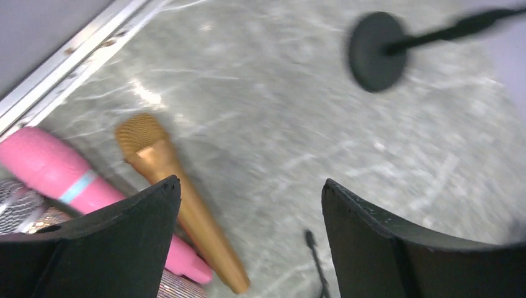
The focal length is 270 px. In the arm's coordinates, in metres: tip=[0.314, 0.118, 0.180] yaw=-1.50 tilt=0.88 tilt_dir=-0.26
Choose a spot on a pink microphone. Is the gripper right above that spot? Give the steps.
Pink microphone: at (46, 164)
Going straight down, the gripper lands at: (202, 155)
Error right in the image ≈ -0.136 m
Error up in the image ≈ -0.001 m
Image right, in the arm's axes = (cos(yaw), sin(yaw)) = (cos(-1.50), sin(-1.50)) = (0.071, -0.997)
Image up, in the arm's axes = (-sin(yaw), cos(yaw)) = (0.997, 0.071)
Move = error right × image right + error up × image up = -0.136 × (0.071, -0.997) + (-0.001) × (0.997, 0.071) = (-0.011, 0.136) m
Goal = tip + move = (0.314, 0.118) + (-0.011, 0.136) = (0.303, 0.254) m
Length of the move = √((-0.011)² + 0.136²) = 0.136 m
Lined up (within 0.02 m)? 0.136 ≥ 0.02, so no
